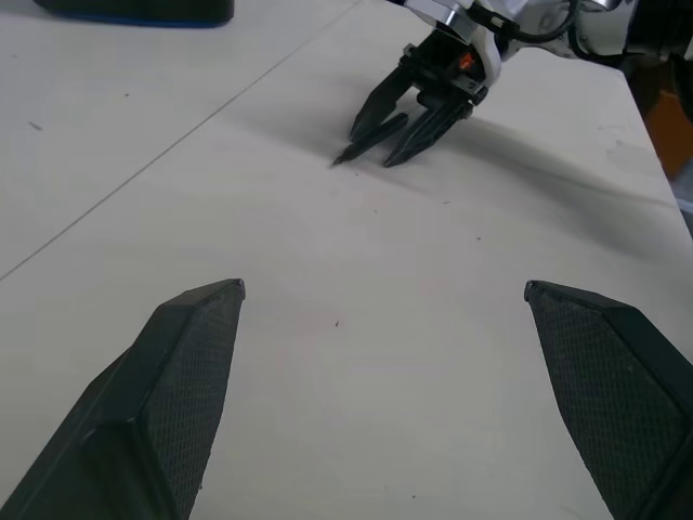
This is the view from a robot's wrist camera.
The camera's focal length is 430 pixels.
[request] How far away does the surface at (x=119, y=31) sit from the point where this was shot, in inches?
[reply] Close to 16.6 in.
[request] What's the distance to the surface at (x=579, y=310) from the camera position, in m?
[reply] Roughly 0.080 m from the viewpoint.
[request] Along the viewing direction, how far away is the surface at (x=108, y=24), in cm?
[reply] It's roughly 42.9 cm from the lens.
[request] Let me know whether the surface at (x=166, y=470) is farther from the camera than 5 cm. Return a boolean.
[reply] True
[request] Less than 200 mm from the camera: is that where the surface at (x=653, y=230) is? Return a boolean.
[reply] False
